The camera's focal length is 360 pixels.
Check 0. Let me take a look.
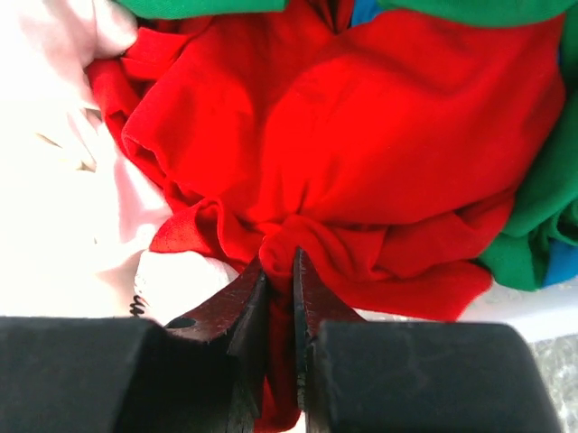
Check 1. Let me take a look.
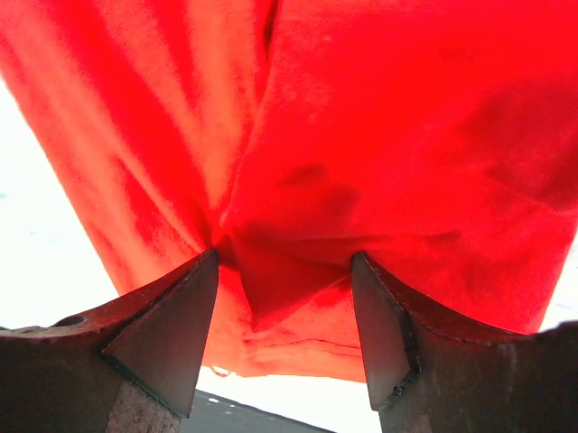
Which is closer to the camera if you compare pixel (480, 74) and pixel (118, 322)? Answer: Pixel (118, 322)
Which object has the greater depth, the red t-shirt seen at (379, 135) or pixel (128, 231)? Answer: Pixel (128, 231)
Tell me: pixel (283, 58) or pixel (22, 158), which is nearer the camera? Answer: Pixel (283, 58)
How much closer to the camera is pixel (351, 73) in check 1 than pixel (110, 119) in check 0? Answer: 4.6 cm
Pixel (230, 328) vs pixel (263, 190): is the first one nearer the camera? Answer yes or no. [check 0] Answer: Yes
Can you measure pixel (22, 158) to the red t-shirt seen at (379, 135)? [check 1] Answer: 15.0 cm
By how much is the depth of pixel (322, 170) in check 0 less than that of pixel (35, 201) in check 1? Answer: 2.7 cm
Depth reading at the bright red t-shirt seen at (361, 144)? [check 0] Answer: 13.0 cm
